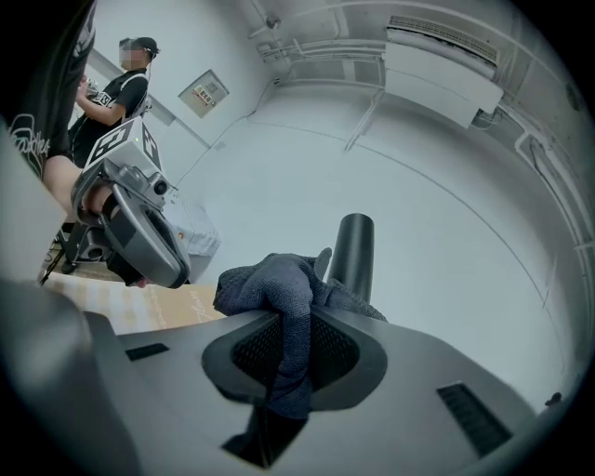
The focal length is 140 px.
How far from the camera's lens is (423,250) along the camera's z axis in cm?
71.7

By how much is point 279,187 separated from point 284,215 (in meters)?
0.288

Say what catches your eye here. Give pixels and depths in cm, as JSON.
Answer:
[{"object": "cloth", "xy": [278, 288], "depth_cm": 9.0}]

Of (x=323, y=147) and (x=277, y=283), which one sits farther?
(x=323, y=147)

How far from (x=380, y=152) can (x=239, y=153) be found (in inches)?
62.36

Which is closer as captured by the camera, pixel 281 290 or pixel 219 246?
pixel 281 290

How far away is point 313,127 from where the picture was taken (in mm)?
1287

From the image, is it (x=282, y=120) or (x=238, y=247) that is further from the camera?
(x=282, y=120)

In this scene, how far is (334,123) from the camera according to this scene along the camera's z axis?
122.3 cm

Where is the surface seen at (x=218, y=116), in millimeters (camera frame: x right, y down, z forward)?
(-1139, -1762, 1550)

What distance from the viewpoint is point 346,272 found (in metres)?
0.127

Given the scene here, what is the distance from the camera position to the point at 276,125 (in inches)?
59.43

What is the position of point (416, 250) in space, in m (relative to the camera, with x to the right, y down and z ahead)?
(0.768, 0.097, 0.735)

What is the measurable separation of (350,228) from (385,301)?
0.852 m

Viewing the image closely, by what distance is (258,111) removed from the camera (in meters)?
1.797

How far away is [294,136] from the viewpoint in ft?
4.406

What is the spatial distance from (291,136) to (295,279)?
66.47 inches

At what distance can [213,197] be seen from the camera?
1490mm
